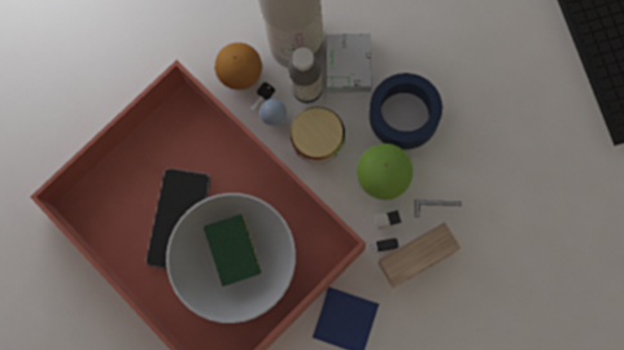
From the look of it, the keyboard at pixel (x=615, y=33) is 1.28 metres from the camera.
From the look of it, pixel (x=267, y=301) is 1.19 metres from the camera.
From the look of it, the bottle at pixel (x=289, y=1) is 1.07 metres from the camera.
From the look of it, the tile at pixel (x=345, y=320) is 1.21 metres from the camera.
From the look of it, pixel (x=252, y=108) is 1.29 metres from the camera.
From the look of it, pixel (x=107, y=66) is 1.32 metres from the camera.
The scene depth at pixel (x=548, y=171) is 1.25 metres.
The vector from the bottle at pixel (x=289, y=1) to the tile at pixel (x=345, y=320) has a length of 0.47 metres.
